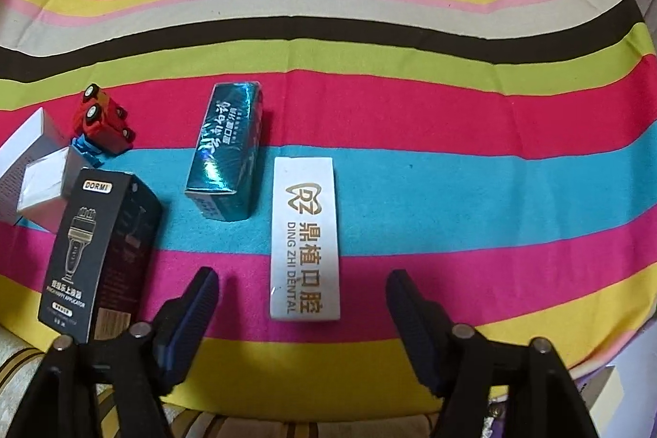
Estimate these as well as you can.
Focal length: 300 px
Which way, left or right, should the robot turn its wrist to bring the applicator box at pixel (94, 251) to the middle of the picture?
Left.
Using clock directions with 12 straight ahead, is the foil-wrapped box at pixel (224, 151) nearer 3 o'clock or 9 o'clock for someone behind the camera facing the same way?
9 o'clock.
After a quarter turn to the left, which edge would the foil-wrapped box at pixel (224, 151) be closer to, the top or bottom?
Bottom.
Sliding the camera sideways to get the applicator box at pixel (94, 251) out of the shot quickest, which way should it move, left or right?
Right.
